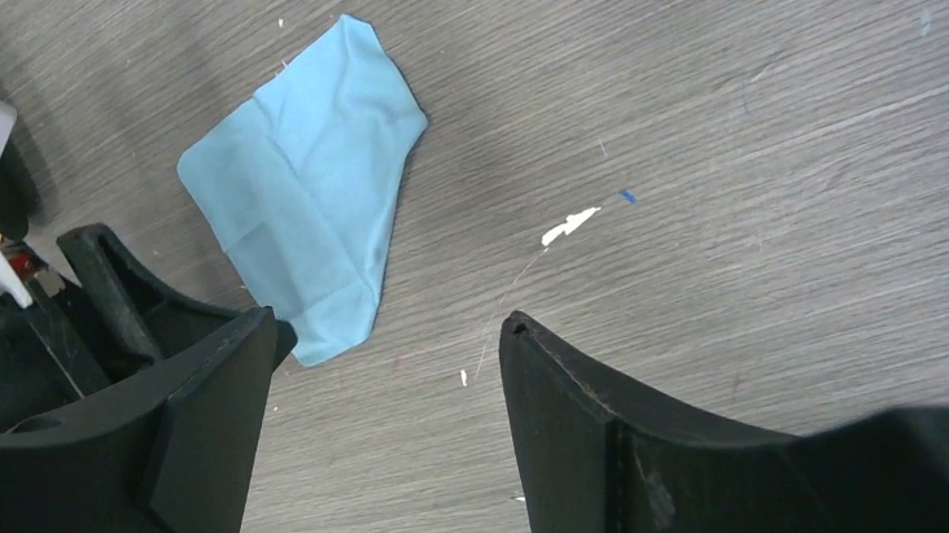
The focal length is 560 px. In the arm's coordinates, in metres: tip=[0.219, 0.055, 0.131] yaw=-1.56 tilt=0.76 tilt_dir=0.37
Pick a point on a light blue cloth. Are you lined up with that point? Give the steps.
Light blue cloth: pixel (292, 171)
Going straight down, the gripper lands at: (469, 248)
Gap right in the picture ≈ -0.090 m
Gap up in the picture ≈ 0.035 m
Picture right, in the arm's axes = (cos(yaw), sin(yaw)) = (cos(-1.56), sin(-1.56)) = (0.011, -1.000)
Picture up, in the arm's axes = (-sin(yaw), cos(yaw)) = (1.000, 0.011)
Move = gap right * picture right + gap up * picture up = -0.090 * (0.011, -1.000) + 0.035 * (1.000, 0.011) = (0.034, 0.090) m
Target = tip + move = (0.219, 0.055) + (0.034, 0.090) = (0.253, 0.145) m
Distance to move = sqrt(0.034^2 + 0.090^2) = 0.096 m
Lined up (within 0.02 m)? 0.096 >= 0.02, so no
